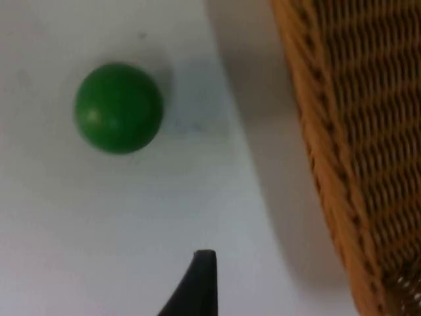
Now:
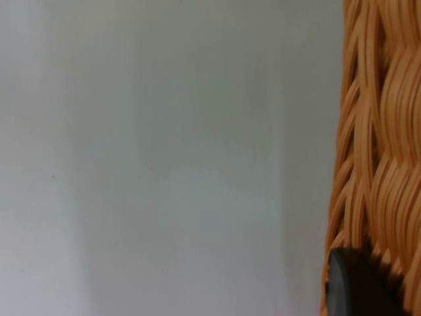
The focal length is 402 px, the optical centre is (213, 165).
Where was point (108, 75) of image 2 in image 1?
[68, 255]
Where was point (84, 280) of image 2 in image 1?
out of view
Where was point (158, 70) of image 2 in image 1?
[112, 240]
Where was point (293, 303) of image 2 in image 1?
out of view
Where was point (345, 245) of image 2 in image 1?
moved
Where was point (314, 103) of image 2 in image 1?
[271, 231]
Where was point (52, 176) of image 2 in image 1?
out of view
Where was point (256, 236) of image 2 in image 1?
out of view
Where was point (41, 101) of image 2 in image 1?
[15, 290]
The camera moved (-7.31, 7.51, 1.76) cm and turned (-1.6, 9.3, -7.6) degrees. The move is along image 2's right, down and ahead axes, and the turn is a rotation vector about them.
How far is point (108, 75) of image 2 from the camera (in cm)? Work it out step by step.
Same point in image 1: (68, 255)
Lens distortion: small
Without the rotation = (68, 255) rotated by (1.6, -9.3, 7.6) degrees = (-21, 224)
Shift in y = 224 − 75 = 149 px
Pixels from centre = 224 − 165 = 59 px
Depth = (focal length × move down − pixels from centre × move ahead) ÷ shift = (402 × 7.51 − 59 × 1.76) ÷ 149 = (3019.02 − 103.84) ÷ 149 = 2915.18 ÷ 149 = 19.6 cm
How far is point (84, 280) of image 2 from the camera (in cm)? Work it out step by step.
Same point in image 1: out of view, so can't triangulate
Estimated depth ≈ 20.7 cm
